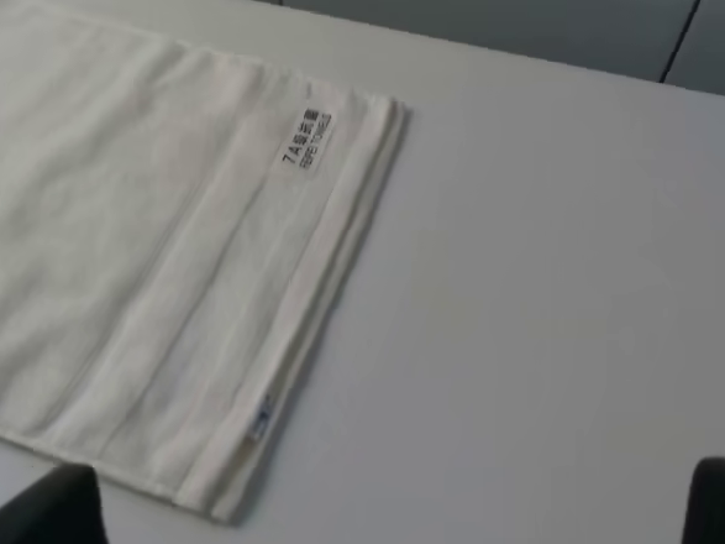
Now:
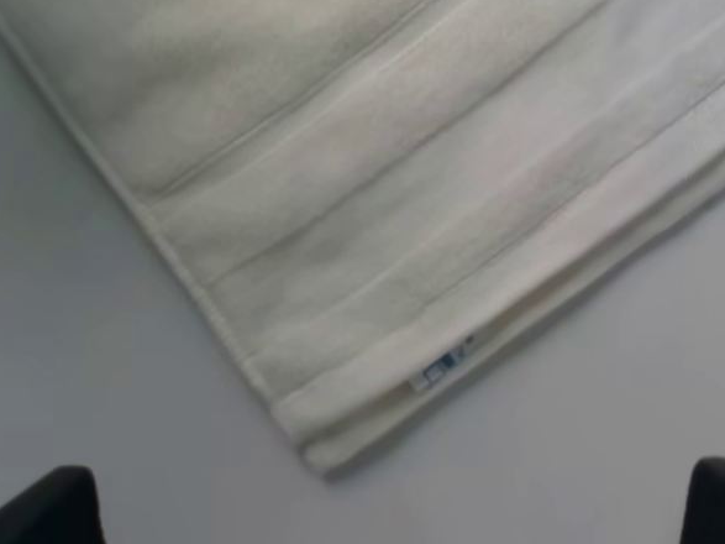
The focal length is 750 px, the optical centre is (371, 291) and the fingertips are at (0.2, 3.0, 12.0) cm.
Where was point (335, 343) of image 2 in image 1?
[194, 440]
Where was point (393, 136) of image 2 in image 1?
[167, 327]
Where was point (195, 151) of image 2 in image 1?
[54, 394]
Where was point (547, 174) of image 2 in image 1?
[258, 302]
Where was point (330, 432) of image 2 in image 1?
[219, 488]
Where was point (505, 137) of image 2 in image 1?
[228, 296]
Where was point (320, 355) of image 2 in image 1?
[189, 451]
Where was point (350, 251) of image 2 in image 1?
[176, 394]
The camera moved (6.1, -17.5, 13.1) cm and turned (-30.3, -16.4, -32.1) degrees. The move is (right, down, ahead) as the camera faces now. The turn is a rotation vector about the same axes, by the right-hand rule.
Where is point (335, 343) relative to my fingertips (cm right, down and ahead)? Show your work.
Same point in image 1: (194, 440)
Lens distortion: small
With the camera's turn undone = (194, 440) rotated by (30.3, 16.4, 32.1) degrees = (463, -10)
Shift in y = -10 − 343 = -353 px
Pixels from centre = -10 − 291 = -301 px
Depth = (focal length × move down − pixels from centre × move ahead) ÷ shift = (750 × (-17.5) − (-301) × 13.1) ÷ (-353) = (-13125 − (-3943.1)) ÷ (-353) = -9181.9 ÷ (-353) = 26.0 cm
Right of the camera = (x − centre x) × depth ÷ focal length = (335 − 371) × 26.0 ÷ 750 = -1.2 cm
Down from the camera = (y − centre y) × depth ÷ focal length = (343 − 291) × 26.0 ÷ 750 = 1.8 cm
Offset = (right, down, depth) − fingertips = (-1.2, 1.8, 26.0) − (0.2, 3.0, 12.0) = (-1.4, -1.2, 14.0) cm
Between the fingers? no
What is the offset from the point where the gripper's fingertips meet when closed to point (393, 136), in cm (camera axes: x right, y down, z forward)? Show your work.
Same point in image 1: (167, 327)
Lens distortion: small
With the camera's turn undone = (167, 327) rotated by (30.3, 16.4, 32.1) degrees = (501, -146)
Shift in y = -146 − 136 = -282 px
Pixels from centre = -146 − 291 = -437 px
Depth = (focal length × move down − pixels from centre × move ahead) ÷ shift = (750 × (-17.5) − (-437) × 13.1) ÷ (-282) = (-13125 − (-5724.7)) ÷ (-282) = -7400.3 ÷ (-282) = 26.2 cm
Right of the camera = (x − centre x) × depth ÷ focal length = (393 − 371) × 26.2 ÷ 750 = 0.8 cm
Down from the camera = (y − centre y) × depth ÷ focal length = (136 − 291) × 26.2 ÷ 750 = -5.4 cm
Offset = (right, down, depth) − fingertips = (0.8, -5.4, 26.2) − (0.2, 3.0, 12.0) = (0.6, -8.4, 14.2) cm
Between the fingers? no
